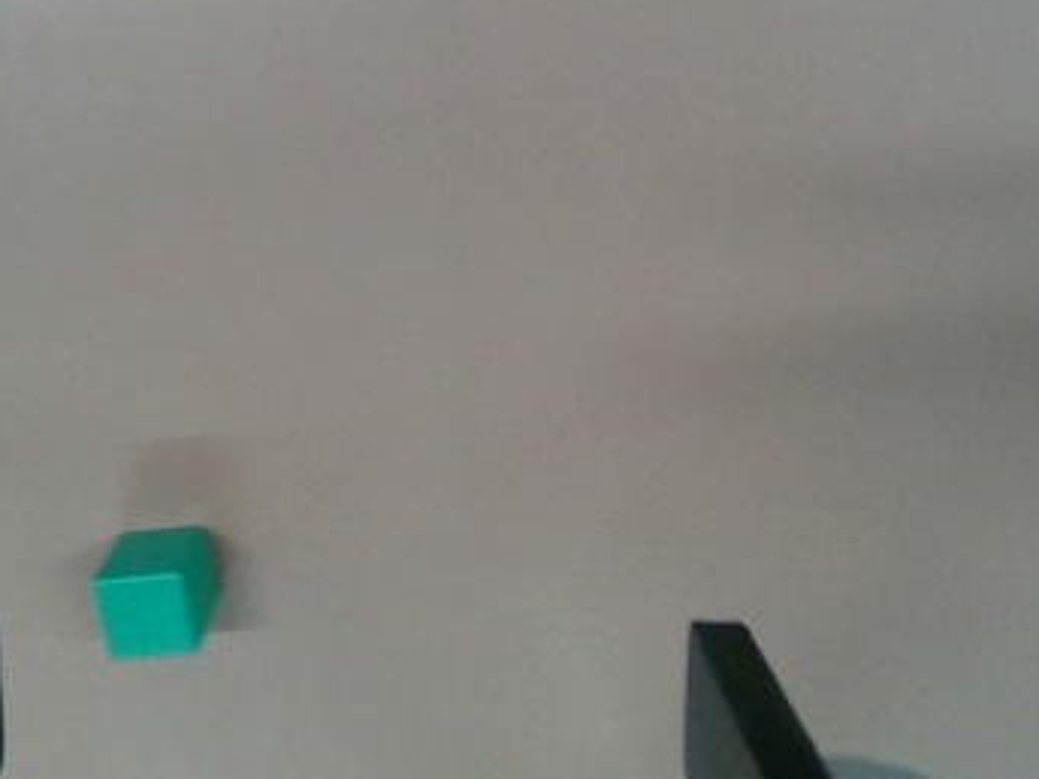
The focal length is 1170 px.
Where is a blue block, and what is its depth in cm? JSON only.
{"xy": [155, 590], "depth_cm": 59.3}
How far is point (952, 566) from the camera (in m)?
0.63
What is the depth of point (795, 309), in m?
0.60
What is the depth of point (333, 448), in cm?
63.1
